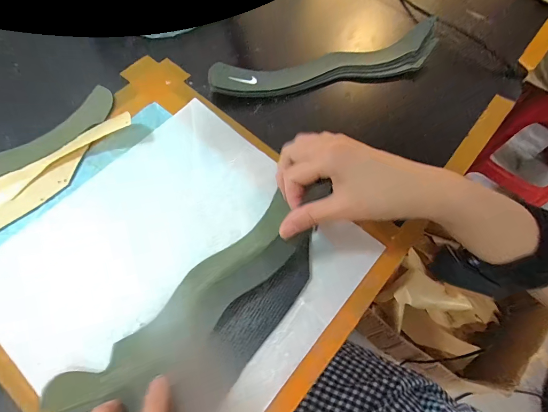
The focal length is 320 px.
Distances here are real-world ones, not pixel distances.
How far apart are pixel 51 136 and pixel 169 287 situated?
206 millimetres

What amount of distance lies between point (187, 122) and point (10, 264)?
20.9 centimetres

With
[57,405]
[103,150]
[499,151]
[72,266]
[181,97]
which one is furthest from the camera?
[499,151]

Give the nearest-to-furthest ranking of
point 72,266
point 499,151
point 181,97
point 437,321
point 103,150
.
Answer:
1. point 72,266
2. point 103,150
3. point 181,97
4. point 437,321
5. point 499,151

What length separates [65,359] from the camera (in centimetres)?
24.7

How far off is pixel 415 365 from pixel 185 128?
0.669 m

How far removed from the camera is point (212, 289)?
0.880 ft

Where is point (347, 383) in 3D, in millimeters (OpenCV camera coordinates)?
(93, 224, 400)

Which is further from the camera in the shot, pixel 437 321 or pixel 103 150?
pixel 437 321

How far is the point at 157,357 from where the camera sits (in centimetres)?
24.7

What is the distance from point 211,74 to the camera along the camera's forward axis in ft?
1.166

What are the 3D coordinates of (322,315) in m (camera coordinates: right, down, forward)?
(0.041, 0.093, 0.268)

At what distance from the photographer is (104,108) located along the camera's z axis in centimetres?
35.1

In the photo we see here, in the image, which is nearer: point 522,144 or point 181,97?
point 181,97

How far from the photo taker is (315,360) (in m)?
0.255

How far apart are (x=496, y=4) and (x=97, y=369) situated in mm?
707

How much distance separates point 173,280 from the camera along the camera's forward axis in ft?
0.918

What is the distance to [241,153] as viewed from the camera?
13.05 inches

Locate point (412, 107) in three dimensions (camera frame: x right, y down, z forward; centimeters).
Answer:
(23.9, -17.0, 54.6)

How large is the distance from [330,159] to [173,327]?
184 millimetres

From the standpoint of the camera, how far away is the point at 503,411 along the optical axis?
933 mm

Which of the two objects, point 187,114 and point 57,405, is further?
point 187,114
